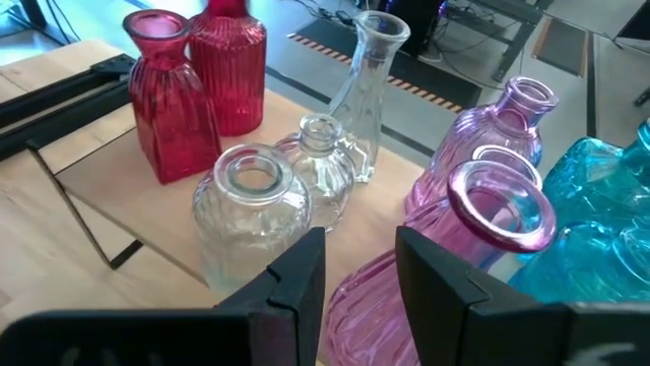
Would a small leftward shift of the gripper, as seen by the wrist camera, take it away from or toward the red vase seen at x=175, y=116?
toward
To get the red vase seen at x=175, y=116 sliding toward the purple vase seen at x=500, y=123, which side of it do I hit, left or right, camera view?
left
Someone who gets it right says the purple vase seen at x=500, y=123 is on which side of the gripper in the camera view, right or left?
right
